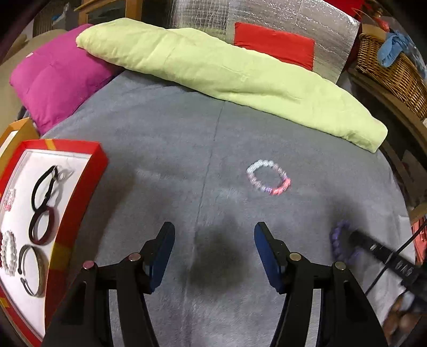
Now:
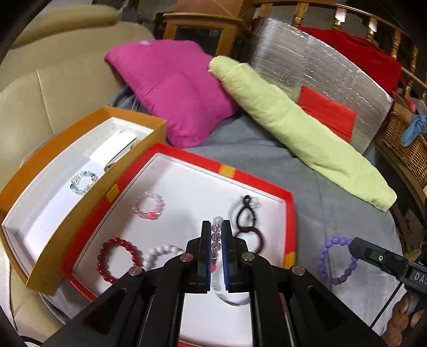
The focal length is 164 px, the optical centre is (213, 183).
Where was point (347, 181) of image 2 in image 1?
[292, 108]
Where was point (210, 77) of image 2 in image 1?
[78, 51]
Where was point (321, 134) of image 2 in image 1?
[227, 50]
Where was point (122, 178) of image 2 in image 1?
out of view
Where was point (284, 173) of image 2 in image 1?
[151, 115]
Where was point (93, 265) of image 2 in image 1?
out of view
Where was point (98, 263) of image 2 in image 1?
out of view
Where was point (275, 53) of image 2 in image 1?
out of view
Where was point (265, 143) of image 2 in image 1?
[145, 89]
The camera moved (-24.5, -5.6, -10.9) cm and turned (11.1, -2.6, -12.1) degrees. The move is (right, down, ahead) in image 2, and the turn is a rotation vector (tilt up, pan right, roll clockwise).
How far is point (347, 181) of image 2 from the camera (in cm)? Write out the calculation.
Match in image 1: (292, 108)
Lens distortion: too large to triangulate
Estimated depth ≈ 41.9 cm
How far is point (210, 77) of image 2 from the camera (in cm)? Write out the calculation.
Match in image 1: (78, 51)
Lens distortion: too large to triangulate
Estimated depth ≈ 37.7 cm
